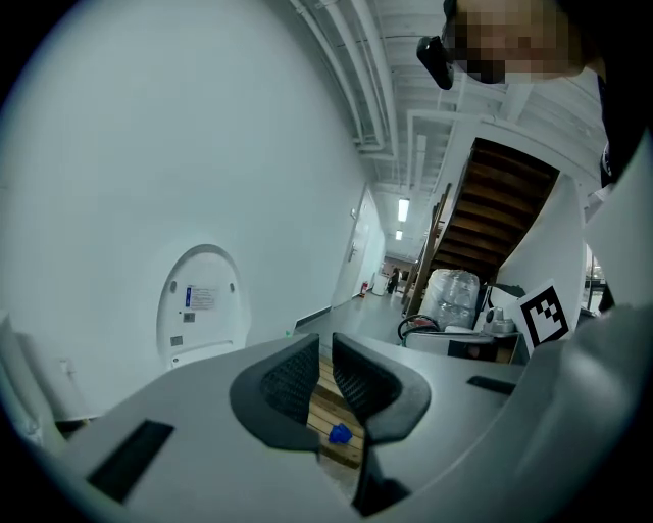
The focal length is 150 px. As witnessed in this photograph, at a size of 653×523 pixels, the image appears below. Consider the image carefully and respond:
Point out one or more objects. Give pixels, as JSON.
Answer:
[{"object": "white wall", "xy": [154, 153]}]

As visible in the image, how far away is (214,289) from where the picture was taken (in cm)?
61.5

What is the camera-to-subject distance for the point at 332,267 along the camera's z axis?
78.87 inches

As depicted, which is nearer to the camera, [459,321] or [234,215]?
[234,215]

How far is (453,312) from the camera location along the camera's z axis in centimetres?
158.2

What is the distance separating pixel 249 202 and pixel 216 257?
1.113 feet

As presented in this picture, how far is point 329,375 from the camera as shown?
1078 millimetres

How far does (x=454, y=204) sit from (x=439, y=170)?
601 mm

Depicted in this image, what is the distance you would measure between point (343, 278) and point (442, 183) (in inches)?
89.03

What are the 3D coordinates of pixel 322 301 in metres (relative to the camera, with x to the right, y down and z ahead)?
(-0.034, 0.567, 2.023)

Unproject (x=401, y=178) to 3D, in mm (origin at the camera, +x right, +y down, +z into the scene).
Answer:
(1279, -1369, 2279)

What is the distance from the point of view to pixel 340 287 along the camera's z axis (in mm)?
2475

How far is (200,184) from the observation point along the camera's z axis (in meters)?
0.509

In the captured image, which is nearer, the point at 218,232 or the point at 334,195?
the point at 218,232

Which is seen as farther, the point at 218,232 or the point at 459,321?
the point at 459,321

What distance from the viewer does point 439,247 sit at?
2.403 metres

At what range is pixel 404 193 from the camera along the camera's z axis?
2643 mm

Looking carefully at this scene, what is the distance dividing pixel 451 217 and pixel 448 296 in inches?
46.88
